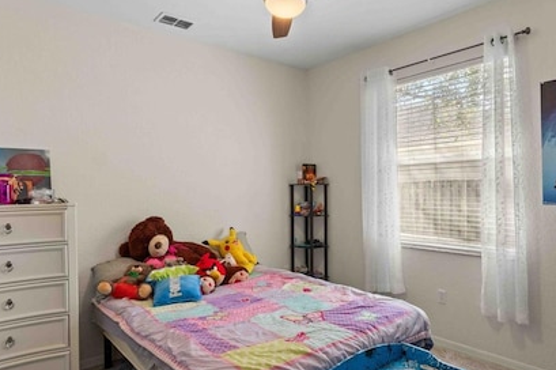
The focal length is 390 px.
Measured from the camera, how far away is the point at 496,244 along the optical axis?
8.77ft

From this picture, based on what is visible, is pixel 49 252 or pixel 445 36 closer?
pixel 49 252

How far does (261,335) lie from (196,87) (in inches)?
95.4

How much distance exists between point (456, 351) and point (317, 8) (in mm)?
2857

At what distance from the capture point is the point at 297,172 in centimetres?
435

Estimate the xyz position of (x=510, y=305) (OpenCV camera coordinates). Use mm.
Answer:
(1625, 839, 2619)

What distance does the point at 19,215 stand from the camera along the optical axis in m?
2.38

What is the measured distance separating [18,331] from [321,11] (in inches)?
114

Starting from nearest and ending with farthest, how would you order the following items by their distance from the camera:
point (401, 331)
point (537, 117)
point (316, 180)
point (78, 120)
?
point (401, 331) < point (537, 117) < point (78, 120) < point (316, 180)

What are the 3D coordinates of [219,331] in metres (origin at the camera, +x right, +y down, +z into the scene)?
(-0.30, 0.76, 2.07)

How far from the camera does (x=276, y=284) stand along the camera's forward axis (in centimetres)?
298

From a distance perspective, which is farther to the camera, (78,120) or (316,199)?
(316,199)

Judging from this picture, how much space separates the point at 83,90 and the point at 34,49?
38 centimetres

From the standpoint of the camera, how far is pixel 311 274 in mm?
4110

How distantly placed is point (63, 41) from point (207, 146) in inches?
52.5

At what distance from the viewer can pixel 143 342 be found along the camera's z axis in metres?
2.12

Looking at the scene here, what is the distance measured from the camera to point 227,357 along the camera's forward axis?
1774 millimetres

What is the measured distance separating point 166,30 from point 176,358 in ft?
8.71

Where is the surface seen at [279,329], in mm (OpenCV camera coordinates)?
(13, 761, 2059)

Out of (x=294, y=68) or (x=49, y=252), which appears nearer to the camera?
(x=49, y=252)

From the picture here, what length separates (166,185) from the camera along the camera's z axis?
3468 mm

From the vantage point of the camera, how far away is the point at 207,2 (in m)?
2.91

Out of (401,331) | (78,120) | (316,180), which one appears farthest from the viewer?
(316,180)
